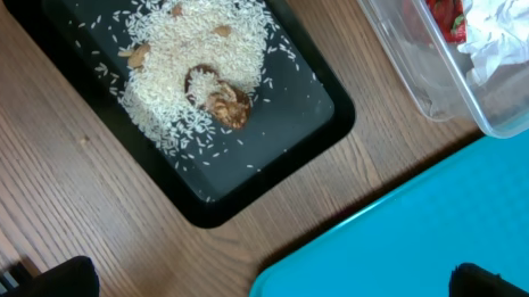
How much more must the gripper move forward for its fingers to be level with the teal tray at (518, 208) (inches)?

It's 10.4 inches.

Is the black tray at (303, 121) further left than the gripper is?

No

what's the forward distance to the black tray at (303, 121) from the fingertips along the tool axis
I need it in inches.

10.6 inches more.

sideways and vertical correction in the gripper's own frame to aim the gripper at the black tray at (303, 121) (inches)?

Shift 1.0 inches right and 2.6 inches down.

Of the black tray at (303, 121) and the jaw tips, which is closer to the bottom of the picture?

The jaw tips are closer to the bottom edge than the black tray at (303, 121).

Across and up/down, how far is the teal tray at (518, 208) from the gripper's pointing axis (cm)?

The gripper should go 26.8 centimeters right and 16.8 centimeters down.

